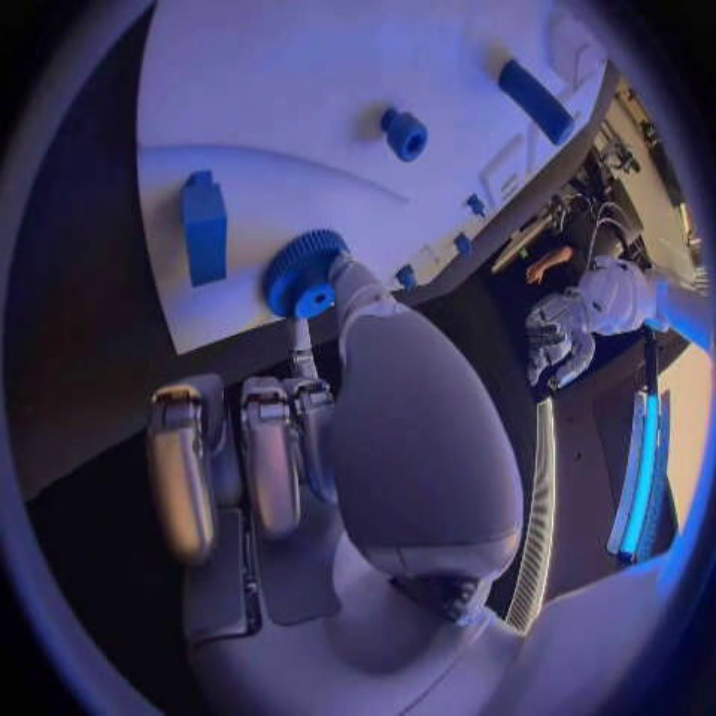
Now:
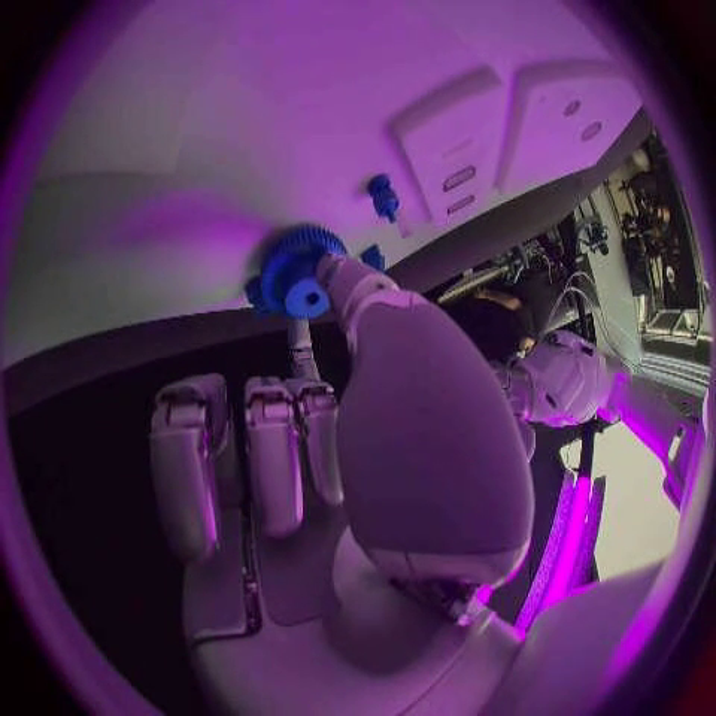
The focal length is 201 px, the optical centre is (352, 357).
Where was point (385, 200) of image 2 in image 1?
[478, 208]
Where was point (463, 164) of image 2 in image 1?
[509, 176]
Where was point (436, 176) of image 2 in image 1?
[498, 187]
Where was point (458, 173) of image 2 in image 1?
[508, 180]
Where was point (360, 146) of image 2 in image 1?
[469, 187]
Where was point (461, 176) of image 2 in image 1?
[509, 181]
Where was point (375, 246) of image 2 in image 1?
[462, 234]
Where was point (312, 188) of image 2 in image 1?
[447, 210]
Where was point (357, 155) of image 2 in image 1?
[467, 190]
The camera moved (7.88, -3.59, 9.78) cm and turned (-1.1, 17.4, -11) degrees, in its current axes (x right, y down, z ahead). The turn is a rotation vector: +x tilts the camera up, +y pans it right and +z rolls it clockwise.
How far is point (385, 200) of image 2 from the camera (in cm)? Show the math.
In image 1: (478, 208)
Lens distortion: too large to triangulate
Depth ≈ 9.6 cm
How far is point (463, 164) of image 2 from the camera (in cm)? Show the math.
In image 1: (509, 176)
Lens distortion: too large to triangulate
Depth ≈ 8.6 cm
